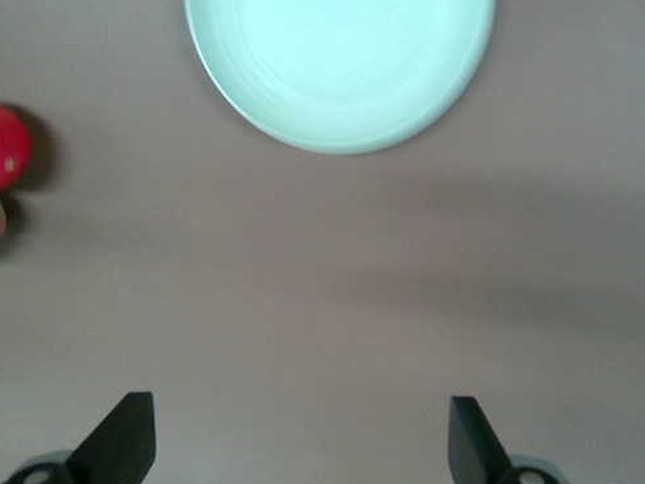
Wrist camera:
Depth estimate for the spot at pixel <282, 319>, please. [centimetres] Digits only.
47.6
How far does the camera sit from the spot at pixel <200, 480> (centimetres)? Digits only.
55.0
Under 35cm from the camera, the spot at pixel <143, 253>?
No
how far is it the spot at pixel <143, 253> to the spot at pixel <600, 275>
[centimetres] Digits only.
41.0
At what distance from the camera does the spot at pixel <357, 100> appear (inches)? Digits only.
15.8
